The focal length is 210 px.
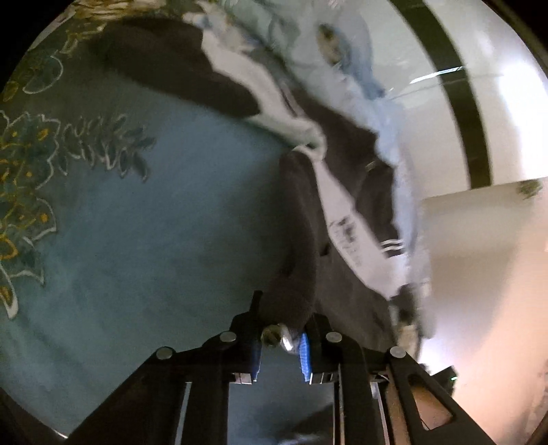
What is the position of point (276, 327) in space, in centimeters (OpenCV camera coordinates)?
(0.0, 3.9, 9.0)

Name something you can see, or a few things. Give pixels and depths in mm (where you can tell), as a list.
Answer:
- blue floral blanket (153, 240): 148 mm
- dark jacket (345, 291)

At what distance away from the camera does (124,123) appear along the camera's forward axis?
0.131 meters

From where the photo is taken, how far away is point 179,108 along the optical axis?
0.566ft

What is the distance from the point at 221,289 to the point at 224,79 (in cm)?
22.2

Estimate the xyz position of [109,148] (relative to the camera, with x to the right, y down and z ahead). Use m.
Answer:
(-0.140, -0.077, 0.122)

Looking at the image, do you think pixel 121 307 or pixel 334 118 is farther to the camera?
pixel 334 118

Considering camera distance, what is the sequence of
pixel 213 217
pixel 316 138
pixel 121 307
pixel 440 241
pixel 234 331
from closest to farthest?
1. pixel 234 331
2. pixel 121 307
3. pixel 213 217
4. pixel 316 138
5. pixel 440 241

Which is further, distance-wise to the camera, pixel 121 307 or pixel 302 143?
pixel 302 143

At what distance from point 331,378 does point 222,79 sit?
26.5 centimetres

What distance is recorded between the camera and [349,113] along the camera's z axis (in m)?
0.377

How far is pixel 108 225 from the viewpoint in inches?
4.78

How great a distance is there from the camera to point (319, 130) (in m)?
0.265

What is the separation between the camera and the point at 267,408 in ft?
0.653

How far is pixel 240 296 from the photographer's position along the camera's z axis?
0.655 feet

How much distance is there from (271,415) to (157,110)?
0.372 meters

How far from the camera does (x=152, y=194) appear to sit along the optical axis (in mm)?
150

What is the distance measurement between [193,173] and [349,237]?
257mm
